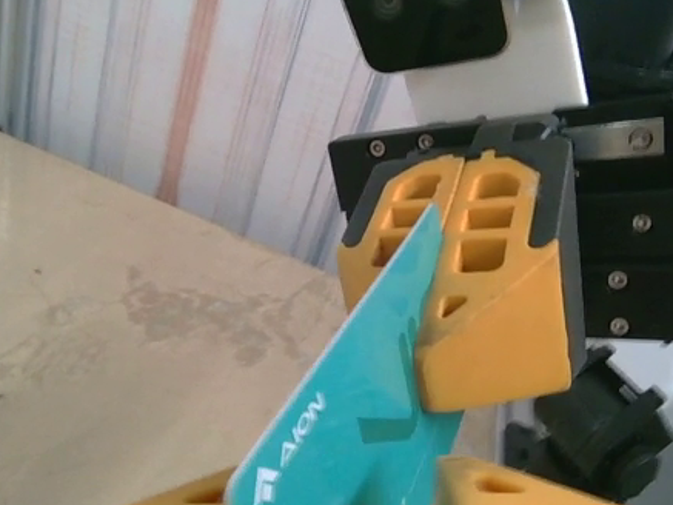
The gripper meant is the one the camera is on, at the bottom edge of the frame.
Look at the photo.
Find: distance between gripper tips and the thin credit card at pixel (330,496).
about 10 millimetres

